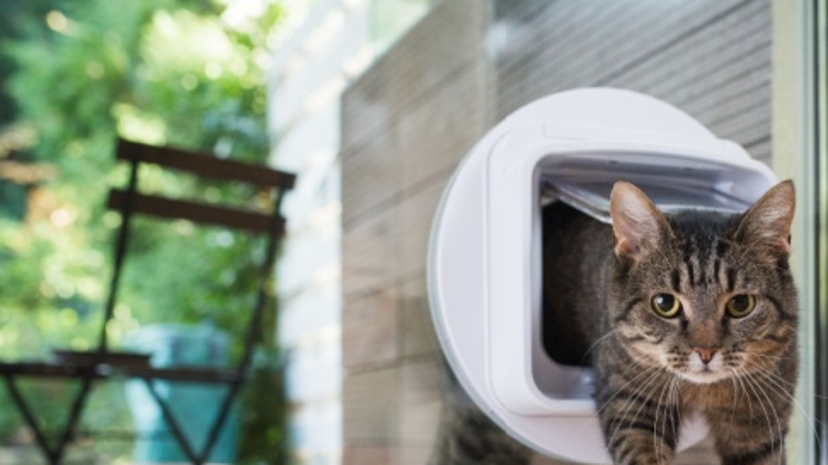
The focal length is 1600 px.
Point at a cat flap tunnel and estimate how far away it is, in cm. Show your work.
Pixel: (513, 259)
Edge pixels: (476, 402), (639, 96)
Span in pixels = √((639 − 476)² + (402 − 96)²) = 347 px
Physical span ≈ 25.4 cm
Depth = focal length × physical span / span in pixels = 1600 × 25.4 / 347 = 117.1 cm
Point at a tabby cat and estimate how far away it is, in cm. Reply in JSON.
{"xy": [661, 373], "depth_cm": 111.4}
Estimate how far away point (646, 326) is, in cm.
110.8
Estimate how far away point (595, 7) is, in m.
1.281
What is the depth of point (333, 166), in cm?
164.9
